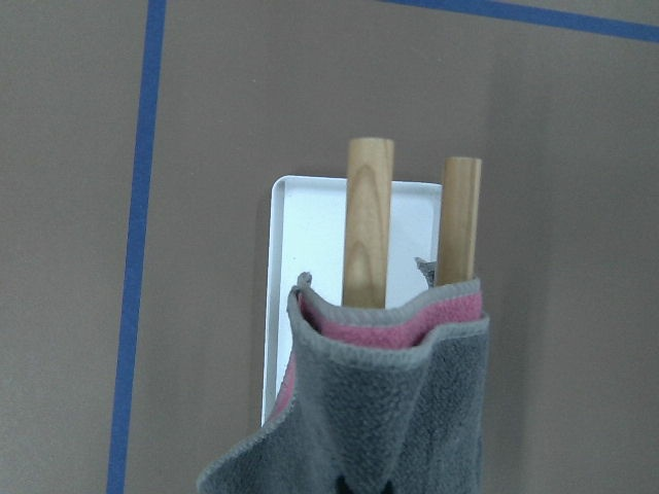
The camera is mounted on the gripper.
- Which has more distance from the camera: the surface at (x=570, y=42) or the surface at (x=465, y=339)?
- The surface at (x=570, y=42), I'd say.
- What is the distance between the camera and the surface at (x=355, y=50), in centimetres?
- Depth: 28.1 centimeters.
- Where along the depth axis is the surface at (x=177, y=65), counting from the camera, in centimetres?
- The camera is 27.3 centimeters from the surface at (x=177, y=65).
- please estimate depth for the surface at (x=103, y=469)
Measure in centimetres.
- 27.9 centimeters from the camera.
- Checking: how far is the surface at (x=656, y=436) from my camera right now, in centimetres?
- It's roughly 30.9 centimeters from the lens.
- From the camera's point of view, is the surface at (x=104, y=211) more than 20 centimeters away? Yes or no?
- yes
